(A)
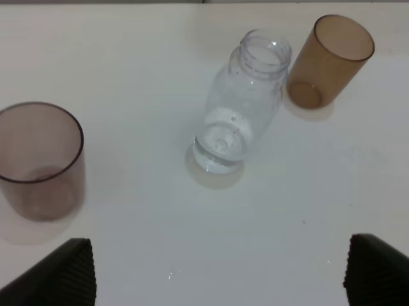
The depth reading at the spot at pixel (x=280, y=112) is 43.4 centimeters.
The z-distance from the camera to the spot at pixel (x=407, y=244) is 37.1 centimeters.
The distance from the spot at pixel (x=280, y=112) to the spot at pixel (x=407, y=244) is 18.2 centimeters.
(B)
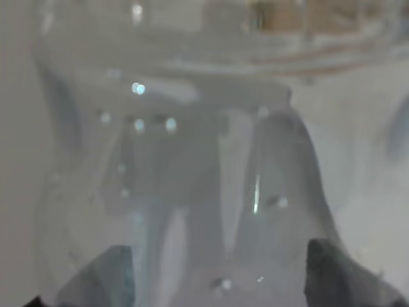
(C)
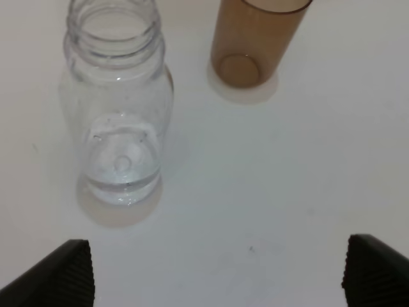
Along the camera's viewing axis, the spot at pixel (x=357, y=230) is 29.5 centimeters out.
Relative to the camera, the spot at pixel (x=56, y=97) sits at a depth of 32.7 centimeters.
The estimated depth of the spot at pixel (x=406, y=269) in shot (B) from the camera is 23.2 centimeters.
